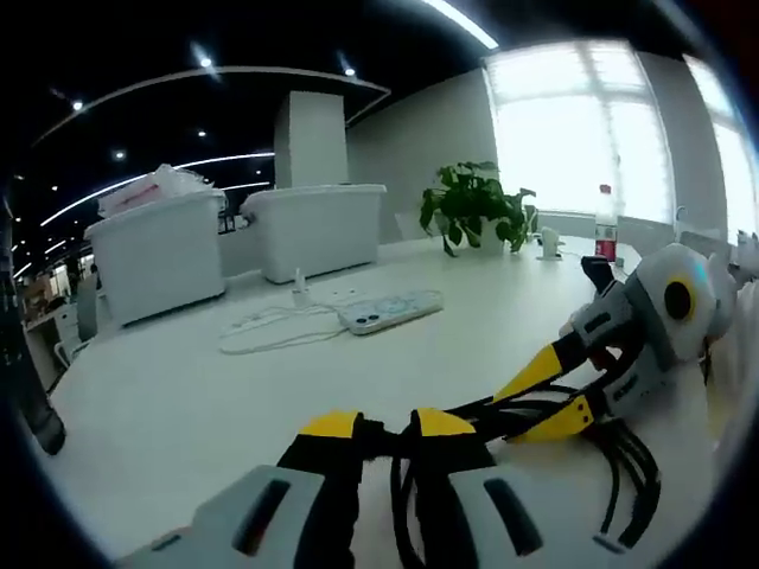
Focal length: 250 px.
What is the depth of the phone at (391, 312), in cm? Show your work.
Real size ≈ 15.8 cm
Endpoints: (340, 322), (443, 303)
Apparent size = √((443 − 340)² + (322 − 303)²) = 105 px
Depth = focal length × real size / apparent size = 250 × 15.8 / 105 = 37.6 cm
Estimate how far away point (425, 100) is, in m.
2.574
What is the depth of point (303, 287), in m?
0.416
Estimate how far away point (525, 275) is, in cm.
52.6
